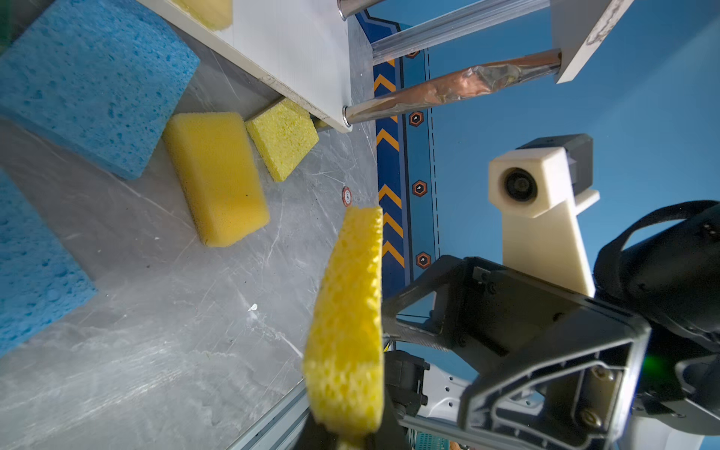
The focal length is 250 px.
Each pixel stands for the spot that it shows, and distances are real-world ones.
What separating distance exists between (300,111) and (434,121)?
490 millimetres

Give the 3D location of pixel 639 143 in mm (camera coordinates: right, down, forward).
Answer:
(624, -155, 543)

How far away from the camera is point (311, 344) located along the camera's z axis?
6.0 centimetres

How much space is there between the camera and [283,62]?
26.2cm

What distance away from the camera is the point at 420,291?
0.549 ft

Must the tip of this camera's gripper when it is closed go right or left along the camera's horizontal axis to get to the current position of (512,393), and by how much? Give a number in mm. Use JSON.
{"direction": "right", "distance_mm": 66}

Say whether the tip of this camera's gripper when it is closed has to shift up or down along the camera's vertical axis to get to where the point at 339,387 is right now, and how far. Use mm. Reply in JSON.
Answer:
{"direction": "up", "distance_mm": 16}

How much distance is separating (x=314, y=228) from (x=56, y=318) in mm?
296

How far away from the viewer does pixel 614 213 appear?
1.829 ft

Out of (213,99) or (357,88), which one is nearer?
(213,99)

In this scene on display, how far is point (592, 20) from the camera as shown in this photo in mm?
208

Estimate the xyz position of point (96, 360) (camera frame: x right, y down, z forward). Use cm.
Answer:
(-17.3, 8.9, 17.1)

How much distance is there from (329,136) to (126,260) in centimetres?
36.3

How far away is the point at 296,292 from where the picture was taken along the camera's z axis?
0.367m

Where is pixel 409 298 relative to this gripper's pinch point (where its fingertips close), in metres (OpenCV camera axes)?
(0.039, -0.003, 0.070)

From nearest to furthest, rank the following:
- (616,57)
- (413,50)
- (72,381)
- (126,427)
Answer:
(72,381)
(126,427)
(616,57)
(413,50)

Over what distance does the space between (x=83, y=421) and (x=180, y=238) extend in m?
0.126

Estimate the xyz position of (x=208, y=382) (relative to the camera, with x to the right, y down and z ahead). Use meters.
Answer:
(-0.136, 0.145, 0.242)

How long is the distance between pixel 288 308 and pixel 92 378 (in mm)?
202

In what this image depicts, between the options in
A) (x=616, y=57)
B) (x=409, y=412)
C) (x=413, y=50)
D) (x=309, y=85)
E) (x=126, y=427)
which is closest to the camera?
(x=126, y=427)

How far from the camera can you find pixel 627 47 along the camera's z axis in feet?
1.823

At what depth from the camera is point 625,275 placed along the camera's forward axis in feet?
0.551

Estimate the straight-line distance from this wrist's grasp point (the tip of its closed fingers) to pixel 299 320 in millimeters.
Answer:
299

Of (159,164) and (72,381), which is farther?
(159,164)

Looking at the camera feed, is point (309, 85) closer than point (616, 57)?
Yes

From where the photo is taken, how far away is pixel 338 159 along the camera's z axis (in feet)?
1.661

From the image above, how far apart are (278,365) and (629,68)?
0.888 meters
